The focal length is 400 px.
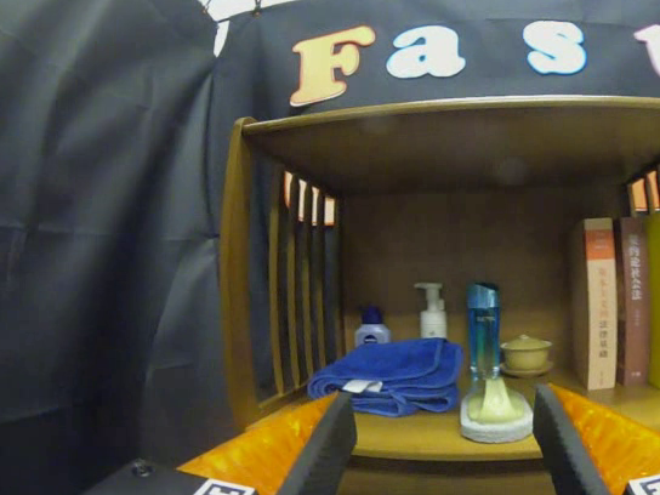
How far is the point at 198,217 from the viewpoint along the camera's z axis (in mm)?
1186

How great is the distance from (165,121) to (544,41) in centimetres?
124.2

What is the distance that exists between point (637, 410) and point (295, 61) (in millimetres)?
1482

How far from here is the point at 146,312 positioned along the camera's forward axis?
1.01 metres

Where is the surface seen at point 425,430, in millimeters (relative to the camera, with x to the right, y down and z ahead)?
(94, 237, 396)

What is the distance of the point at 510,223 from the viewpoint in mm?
661

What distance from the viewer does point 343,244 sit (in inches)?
30.51

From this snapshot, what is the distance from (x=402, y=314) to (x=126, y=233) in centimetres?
74.3

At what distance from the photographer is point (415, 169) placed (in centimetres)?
58.2

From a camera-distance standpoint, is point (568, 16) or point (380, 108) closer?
point (380, 108)

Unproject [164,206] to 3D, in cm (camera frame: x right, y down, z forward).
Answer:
(-50.2, -13.1, 111.1)

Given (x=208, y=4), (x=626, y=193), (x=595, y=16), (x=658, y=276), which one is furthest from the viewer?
(x=208, y=4)

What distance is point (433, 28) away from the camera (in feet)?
3.72

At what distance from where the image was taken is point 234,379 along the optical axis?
421 mm

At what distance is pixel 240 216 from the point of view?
0.45m

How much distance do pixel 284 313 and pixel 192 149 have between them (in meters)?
0.91

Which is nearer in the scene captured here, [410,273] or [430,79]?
[410,273]

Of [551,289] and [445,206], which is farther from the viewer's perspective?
[445,206]

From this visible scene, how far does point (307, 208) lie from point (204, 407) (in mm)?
816

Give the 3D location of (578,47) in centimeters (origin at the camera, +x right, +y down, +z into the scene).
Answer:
(74.7, -75.5, 94.0)

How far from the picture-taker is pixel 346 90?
1.20 metres

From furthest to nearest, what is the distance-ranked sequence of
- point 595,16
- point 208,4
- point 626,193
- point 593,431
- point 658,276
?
1. point 208,4
2. point 595,16
3. point 626,193
4. point 658,276
5. point 593,431

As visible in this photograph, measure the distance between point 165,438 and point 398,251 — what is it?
89.1 centimetres
